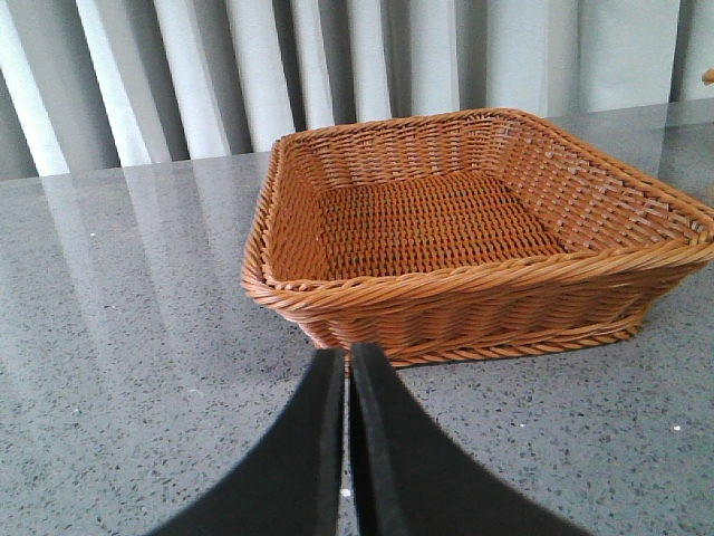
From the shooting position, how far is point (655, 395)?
0.840ft

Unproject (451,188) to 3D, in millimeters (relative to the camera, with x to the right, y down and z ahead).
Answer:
(85, -50, 495)

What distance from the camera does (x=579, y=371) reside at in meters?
0.276

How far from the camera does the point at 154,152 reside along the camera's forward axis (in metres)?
0.733

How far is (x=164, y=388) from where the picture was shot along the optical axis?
29.6 centimetres

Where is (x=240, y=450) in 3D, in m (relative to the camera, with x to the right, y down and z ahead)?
(-0.053, 0.094, 0.251)

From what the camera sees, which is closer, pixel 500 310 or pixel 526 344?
pixel 500 310

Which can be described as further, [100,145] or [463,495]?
[100,145]

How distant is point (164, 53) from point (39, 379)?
0.522 meters

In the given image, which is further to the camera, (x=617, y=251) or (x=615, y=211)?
(x=615, y=211)

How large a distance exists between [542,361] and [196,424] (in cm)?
17.7

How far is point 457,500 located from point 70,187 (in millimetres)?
714

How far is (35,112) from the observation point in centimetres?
70.3

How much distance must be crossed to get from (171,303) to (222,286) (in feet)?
0.119

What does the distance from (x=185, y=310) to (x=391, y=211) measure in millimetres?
192

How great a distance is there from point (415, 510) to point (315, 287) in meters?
0.183

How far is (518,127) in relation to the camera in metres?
0.499

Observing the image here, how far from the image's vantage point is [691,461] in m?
0.222

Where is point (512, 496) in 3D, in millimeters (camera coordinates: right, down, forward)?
(18, 29, 64)

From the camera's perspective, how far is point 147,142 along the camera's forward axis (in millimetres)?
723

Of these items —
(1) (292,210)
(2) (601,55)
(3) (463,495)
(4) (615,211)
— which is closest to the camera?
(3) (463,495)

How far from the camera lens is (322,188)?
0.529 m

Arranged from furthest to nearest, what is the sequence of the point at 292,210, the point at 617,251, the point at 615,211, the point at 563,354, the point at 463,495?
the point at 292,210, the point at 615,211, the point at 563,354, the point at 617,251, the point at 463,495
